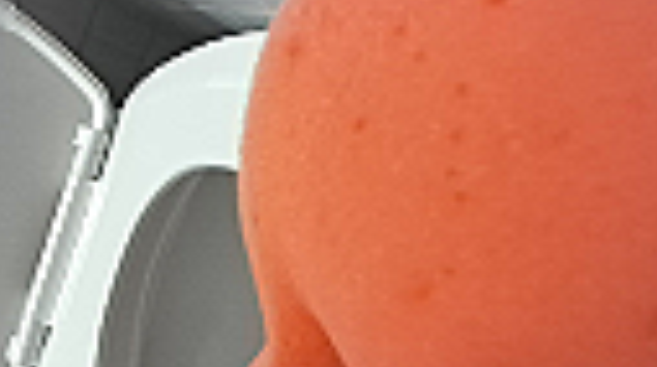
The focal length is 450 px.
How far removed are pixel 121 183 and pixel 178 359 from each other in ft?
0.542

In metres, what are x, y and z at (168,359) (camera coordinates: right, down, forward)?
(-0.144, 0.158, 0.397)

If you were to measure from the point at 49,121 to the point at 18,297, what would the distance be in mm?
153

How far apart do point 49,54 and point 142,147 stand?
0.109 m

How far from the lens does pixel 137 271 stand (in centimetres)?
37.7

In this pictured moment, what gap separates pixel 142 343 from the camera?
1.269 ft

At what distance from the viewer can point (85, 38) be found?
1.978 feet

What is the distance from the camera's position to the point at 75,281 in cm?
37.7

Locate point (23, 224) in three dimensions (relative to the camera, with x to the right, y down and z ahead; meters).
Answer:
(-0.258, 0.035, 0.382)

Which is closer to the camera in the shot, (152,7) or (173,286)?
(173,286)

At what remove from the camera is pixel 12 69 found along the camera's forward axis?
0.367m

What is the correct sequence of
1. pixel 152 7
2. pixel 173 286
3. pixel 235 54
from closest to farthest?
pixel 235 54, pixel 173 286, pixel 152 7

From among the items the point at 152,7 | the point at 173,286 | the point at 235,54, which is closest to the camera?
the point at 235,54

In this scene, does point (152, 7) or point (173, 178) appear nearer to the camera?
point (173, 178)

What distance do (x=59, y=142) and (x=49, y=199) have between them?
5.0 cm

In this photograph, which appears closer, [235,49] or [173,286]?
[235,49]

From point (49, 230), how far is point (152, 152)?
126mm

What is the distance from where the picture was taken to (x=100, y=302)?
356mm

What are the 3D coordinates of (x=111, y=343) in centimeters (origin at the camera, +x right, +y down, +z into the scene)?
(-17.5, 12.9, 35.7)

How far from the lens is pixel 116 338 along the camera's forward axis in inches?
14.27

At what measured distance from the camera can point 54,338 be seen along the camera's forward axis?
373 mm

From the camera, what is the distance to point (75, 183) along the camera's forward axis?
1.284ft

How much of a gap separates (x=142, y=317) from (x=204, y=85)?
209 mm
